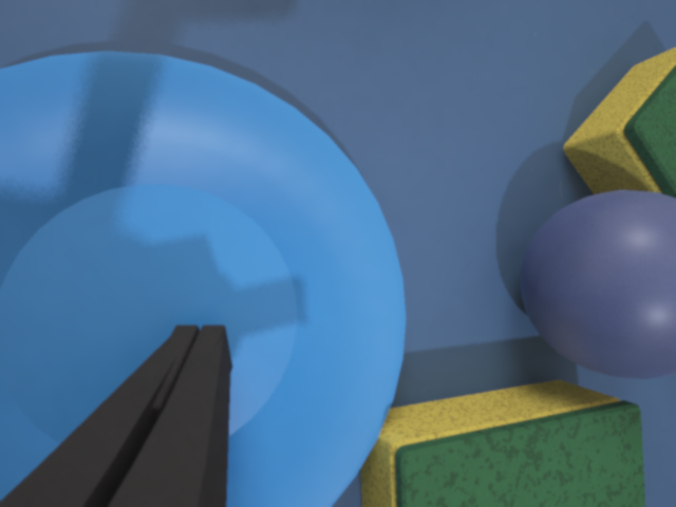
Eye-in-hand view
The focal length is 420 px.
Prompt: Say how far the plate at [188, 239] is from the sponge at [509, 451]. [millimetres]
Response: ~121 mm

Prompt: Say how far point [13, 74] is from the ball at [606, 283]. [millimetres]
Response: ~173 mm

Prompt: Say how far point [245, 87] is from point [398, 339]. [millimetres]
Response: ~92 mm

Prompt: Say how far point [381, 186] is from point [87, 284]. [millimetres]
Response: ~103 mm

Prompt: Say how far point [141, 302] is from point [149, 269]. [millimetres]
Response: ~10 mm

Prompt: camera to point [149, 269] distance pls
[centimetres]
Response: ~12.9 cm

